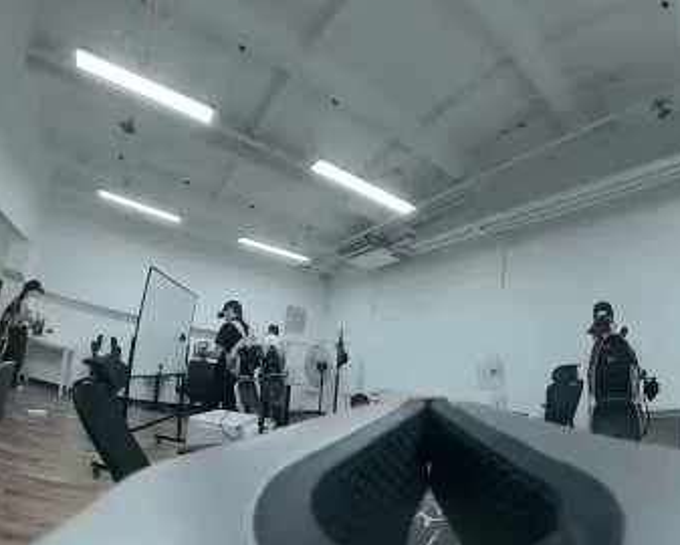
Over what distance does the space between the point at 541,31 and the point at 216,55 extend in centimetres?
294.8

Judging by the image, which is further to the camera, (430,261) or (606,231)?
(430,261)

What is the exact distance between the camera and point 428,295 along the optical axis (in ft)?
13.89

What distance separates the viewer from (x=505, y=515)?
57 mm

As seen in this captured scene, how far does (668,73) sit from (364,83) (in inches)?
122.52

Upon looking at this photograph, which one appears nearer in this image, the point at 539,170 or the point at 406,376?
the point at 539,170

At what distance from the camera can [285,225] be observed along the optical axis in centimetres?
537.4

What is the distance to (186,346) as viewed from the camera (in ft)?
10.93

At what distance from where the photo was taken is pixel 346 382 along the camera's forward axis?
5282 millimetres

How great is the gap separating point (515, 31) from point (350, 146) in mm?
2189

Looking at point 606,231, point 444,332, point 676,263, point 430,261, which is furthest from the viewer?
point 430,261

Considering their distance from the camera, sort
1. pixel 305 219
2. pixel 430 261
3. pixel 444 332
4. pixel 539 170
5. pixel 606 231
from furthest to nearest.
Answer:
pixel 305 219, pixel 430 261, pixel 444 332, pixel 539 170, pixel 606 231

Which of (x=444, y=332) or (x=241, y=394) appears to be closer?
(x=241, y=394)

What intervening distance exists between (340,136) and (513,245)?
8.084 ft

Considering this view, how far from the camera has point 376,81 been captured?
265.3 cm

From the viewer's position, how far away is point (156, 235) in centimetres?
486.1

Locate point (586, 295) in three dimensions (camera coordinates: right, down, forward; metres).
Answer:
(2.406, 0.274, 2.376)

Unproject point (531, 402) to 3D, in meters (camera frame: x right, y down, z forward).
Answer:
(1.905, 1.408, 2.609)

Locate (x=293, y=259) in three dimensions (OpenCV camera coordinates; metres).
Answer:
(-0.859, -0.238, 5.732)

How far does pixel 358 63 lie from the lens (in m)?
2.49

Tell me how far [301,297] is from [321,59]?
14.372 ft

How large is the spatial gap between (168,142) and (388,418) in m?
4.51

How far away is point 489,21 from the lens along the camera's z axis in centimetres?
174.8
